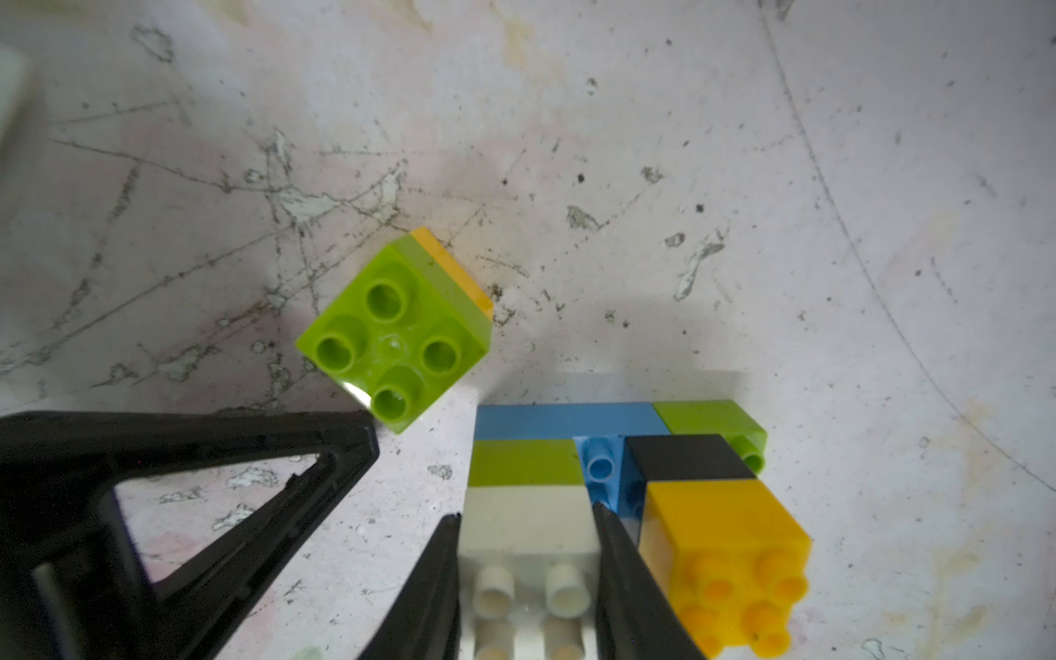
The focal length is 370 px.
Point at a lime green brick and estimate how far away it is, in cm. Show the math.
Pixel: (507, 461)
Endpoints: (470, 463), (579, 462)
Size in pixels = sqrt((579 - 470)**2 + (463 - 462)**2) = 109 px
Real size ~ 3.0 cm
Depth = focal length * real size / size in pixels = 370 * 3.0 / 109 = 10.2 cm
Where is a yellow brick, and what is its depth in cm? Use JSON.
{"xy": [724, 546], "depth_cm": 8.3}
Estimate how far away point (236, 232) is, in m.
0.112
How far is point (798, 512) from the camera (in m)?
0.157
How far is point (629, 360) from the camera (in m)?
0.131
